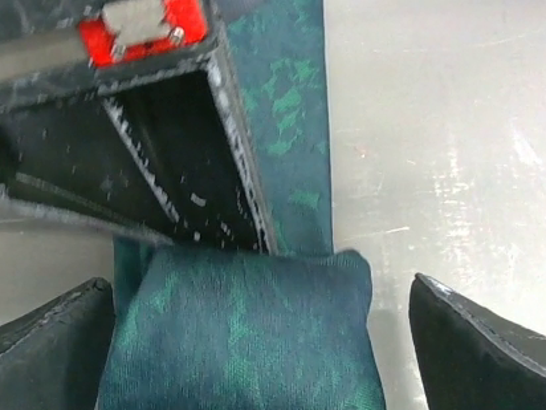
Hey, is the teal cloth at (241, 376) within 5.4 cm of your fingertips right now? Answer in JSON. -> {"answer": true}
